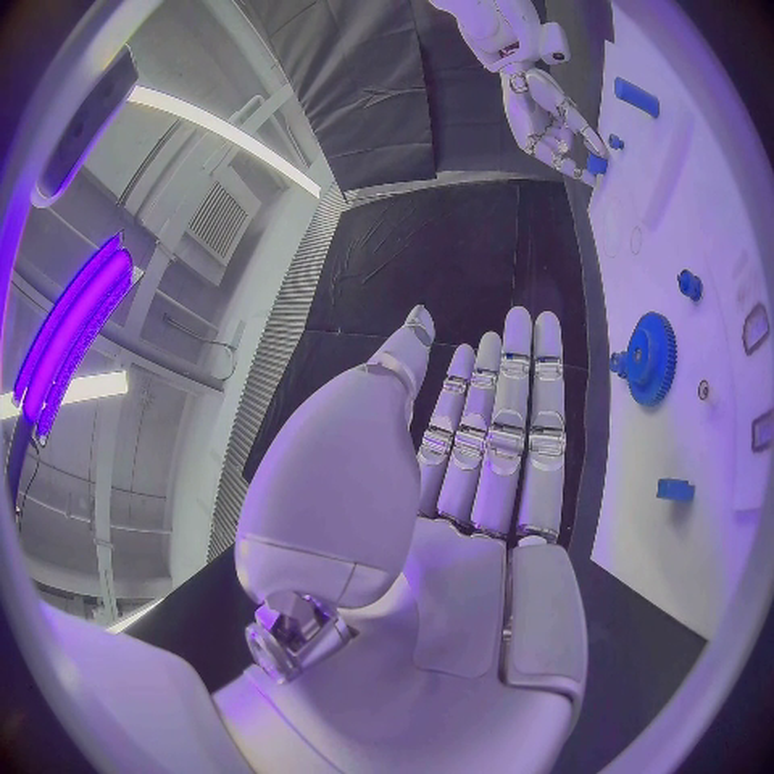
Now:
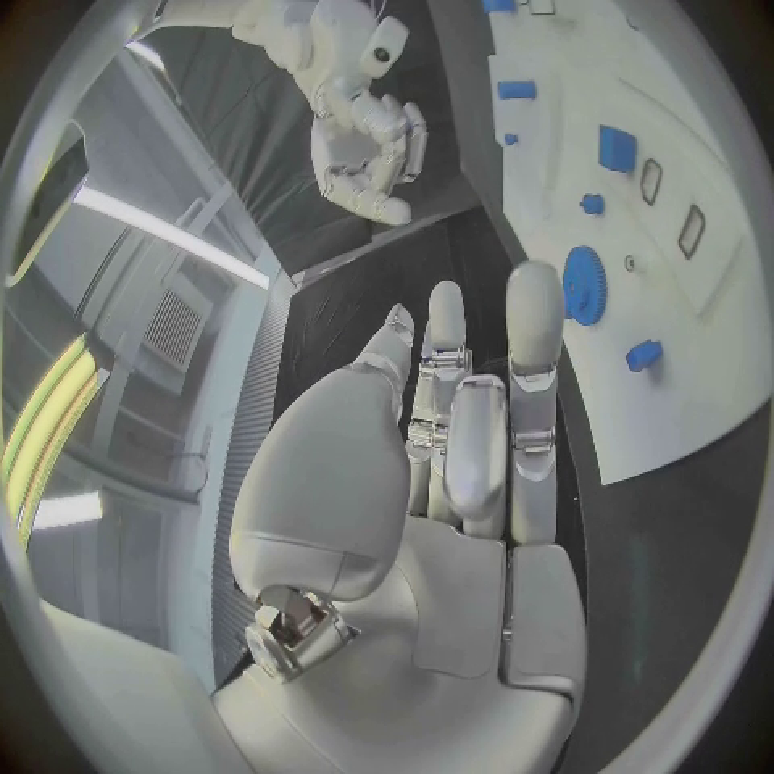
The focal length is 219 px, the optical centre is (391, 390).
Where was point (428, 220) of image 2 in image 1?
[501, 174]
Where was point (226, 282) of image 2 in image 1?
[277, 183]
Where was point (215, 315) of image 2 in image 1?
[262, 213]
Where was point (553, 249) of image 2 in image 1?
[631, 293]
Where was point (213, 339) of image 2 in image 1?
[258, 237]
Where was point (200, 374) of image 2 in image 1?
[240, 270]
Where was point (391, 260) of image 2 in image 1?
[452, 204]
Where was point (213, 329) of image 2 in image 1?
[259, 227]
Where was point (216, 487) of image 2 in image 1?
[241, 381]
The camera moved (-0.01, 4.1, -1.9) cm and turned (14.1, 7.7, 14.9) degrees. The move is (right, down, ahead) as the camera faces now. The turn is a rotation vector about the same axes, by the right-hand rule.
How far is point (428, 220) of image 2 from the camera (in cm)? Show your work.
Match in image 1: (501, 174)
Lens distortion: too large to triangulate
Depth ~ 121.7 cm
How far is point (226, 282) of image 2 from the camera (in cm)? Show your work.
Match in image 1: (277, 183)
Lens distortion: too large to triangulate
Depth ~ 225.3 cm
